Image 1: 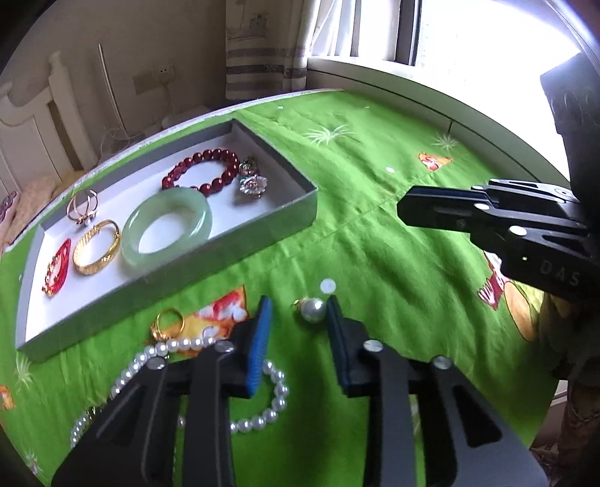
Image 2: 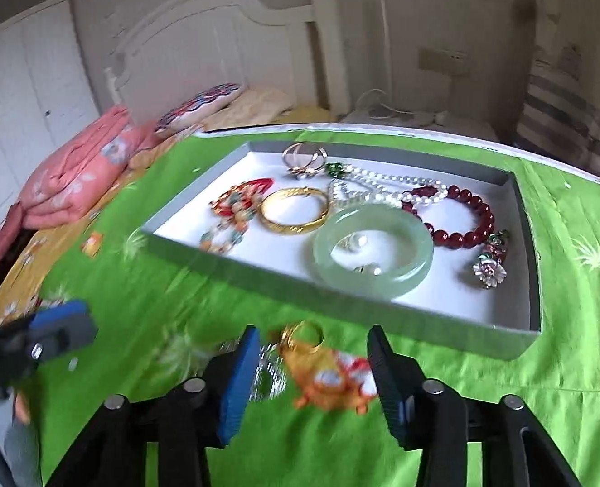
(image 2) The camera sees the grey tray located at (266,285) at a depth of 0.169 m.
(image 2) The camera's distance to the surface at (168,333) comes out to 0.170 m.
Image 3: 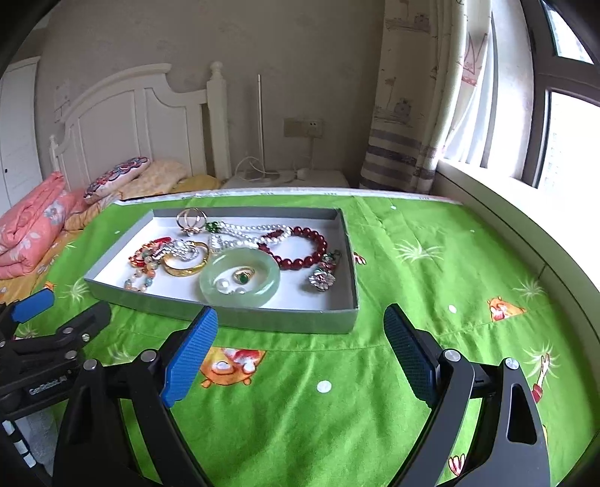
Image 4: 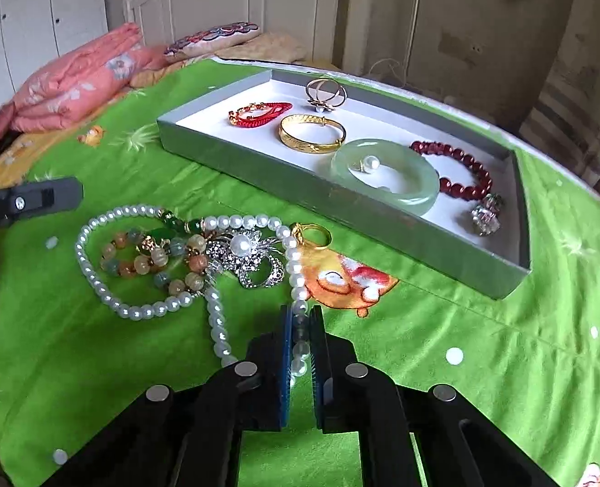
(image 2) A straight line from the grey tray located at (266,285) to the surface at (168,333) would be 0.078 m long.
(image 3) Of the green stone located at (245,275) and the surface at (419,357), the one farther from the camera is the green stone located at (245,275).
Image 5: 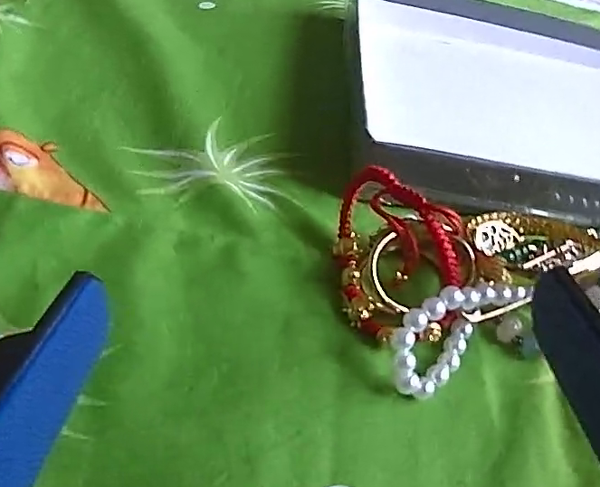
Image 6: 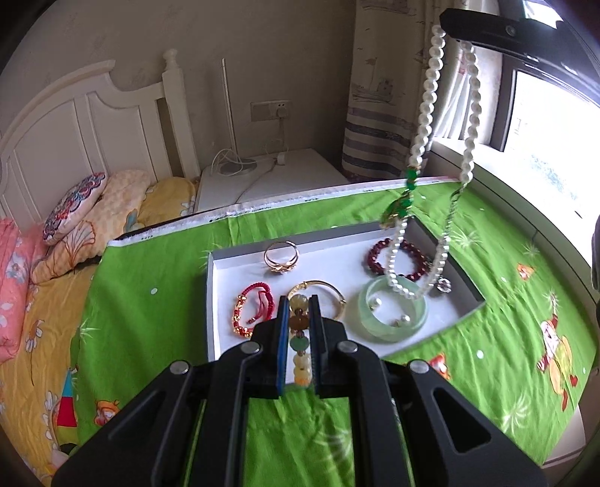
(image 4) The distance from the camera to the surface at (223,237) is 0.148 m.
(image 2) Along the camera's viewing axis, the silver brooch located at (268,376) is 0.138 m out.
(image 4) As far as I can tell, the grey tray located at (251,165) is 0.176 m from the camera.
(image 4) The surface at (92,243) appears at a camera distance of 0.155 m.
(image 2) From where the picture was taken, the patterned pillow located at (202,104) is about 0.852 m away.
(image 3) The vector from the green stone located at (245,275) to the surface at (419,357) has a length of 0.184 m.
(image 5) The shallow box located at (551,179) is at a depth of 0.220 m.
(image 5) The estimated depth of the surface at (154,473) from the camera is 0.152 m.
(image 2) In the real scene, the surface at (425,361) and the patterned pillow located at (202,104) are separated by 0.998 m, point to point.
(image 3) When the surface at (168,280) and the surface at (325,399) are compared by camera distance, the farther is the surface at (168,280).
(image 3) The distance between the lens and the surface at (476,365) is 0.060 m.
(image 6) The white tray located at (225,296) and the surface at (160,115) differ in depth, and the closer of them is the white tray located at (225,296).
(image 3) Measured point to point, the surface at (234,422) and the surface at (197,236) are 0.242 m apart.
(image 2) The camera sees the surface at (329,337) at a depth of 0.150 m.
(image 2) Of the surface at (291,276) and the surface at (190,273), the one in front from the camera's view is the surface at (291,276).
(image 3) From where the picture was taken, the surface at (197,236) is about 0.295 m away.
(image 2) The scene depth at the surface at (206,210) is 0.266 m.
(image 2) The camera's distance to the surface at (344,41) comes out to 0.800 m.
